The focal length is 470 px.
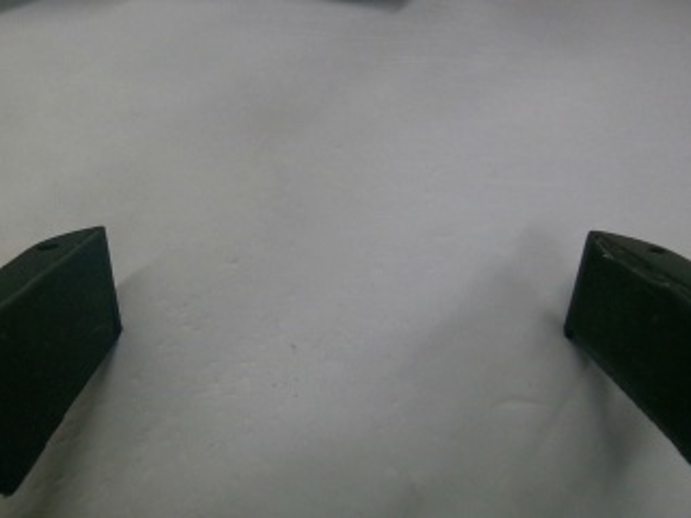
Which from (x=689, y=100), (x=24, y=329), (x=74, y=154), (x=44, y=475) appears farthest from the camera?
(x=689, y=100)

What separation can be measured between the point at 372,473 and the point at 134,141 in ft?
0.303

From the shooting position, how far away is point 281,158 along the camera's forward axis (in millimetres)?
113

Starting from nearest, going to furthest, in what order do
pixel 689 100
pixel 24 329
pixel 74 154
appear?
pixel 24 329 → pixel 74 154 → pixel 689 100

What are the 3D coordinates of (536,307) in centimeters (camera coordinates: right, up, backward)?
(4.0, -1.0, -10.2)

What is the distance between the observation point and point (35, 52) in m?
0.120

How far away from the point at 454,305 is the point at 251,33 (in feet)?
0.302

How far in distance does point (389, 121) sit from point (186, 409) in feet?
0.270

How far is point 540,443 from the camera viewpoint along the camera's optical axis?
9.1cm

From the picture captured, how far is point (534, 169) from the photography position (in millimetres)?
117

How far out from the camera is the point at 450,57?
13.0 centimetres

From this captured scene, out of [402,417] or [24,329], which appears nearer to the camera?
[24,329]

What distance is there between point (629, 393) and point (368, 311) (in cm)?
4.7

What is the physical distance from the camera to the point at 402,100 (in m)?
0.123

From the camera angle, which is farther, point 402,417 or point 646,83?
point 646,83

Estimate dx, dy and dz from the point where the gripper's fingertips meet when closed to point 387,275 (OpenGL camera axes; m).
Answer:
(0.007, -0.001, 0.009)

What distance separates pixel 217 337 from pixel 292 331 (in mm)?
15

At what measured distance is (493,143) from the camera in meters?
0.119

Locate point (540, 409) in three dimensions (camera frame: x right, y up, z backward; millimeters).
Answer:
(38, -29, -94)

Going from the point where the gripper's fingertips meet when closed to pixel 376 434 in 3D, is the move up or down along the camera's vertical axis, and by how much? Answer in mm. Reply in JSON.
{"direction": "down", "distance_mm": 31}

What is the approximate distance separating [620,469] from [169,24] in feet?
0.492

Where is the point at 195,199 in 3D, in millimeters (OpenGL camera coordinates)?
(-35, 14, -107)

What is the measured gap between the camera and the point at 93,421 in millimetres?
86

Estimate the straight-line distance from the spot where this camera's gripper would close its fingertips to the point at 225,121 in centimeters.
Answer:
4.9

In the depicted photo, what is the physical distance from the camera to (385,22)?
0.440 feet

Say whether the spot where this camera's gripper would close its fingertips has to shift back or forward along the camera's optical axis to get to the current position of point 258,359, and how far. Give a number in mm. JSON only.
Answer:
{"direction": "back", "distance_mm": 19}

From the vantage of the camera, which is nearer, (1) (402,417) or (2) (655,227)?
(1) (402,417)
